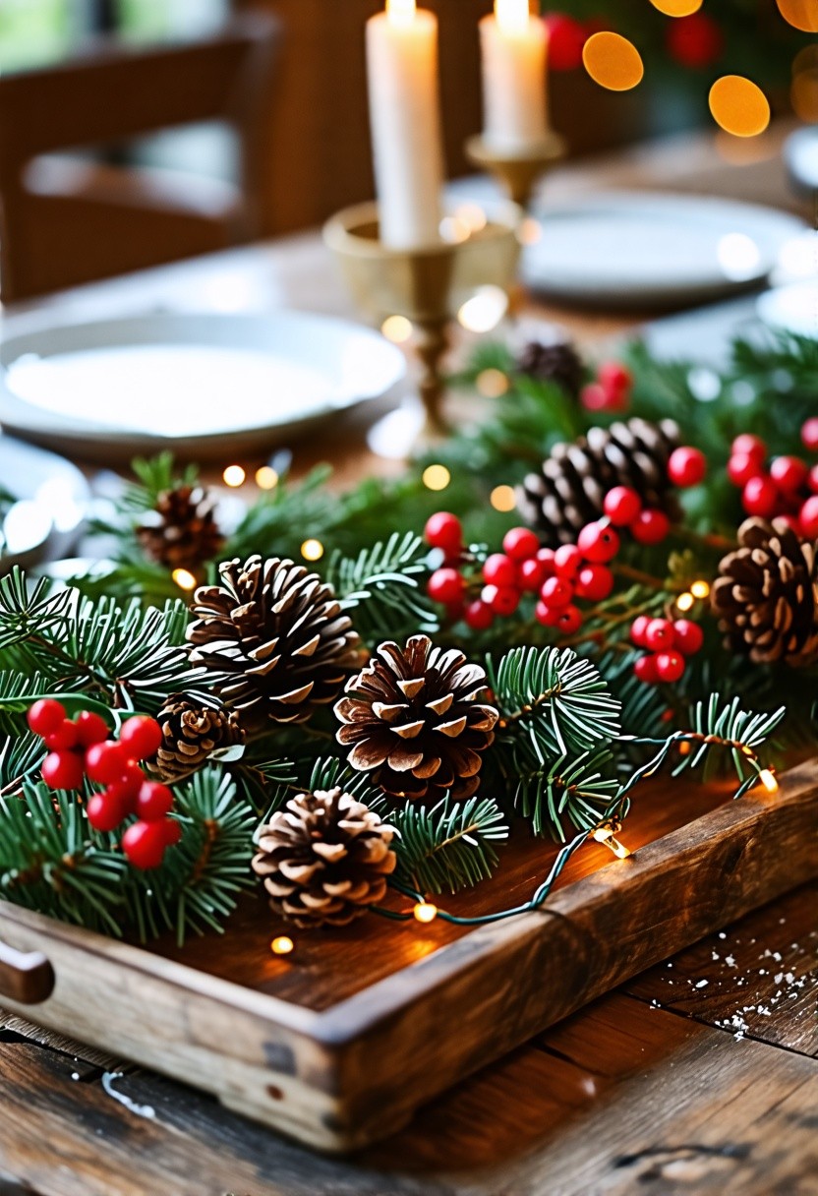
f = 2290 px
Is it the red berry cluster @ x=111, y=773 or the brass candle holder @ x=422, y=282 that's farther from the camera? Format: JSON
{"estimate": "brass candle holder"}
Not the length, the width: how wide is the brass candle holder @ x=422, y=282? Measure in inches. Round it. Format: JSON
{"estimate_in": 4}
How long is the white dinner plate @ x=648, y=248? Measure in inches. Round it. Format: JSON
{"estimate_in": 10}
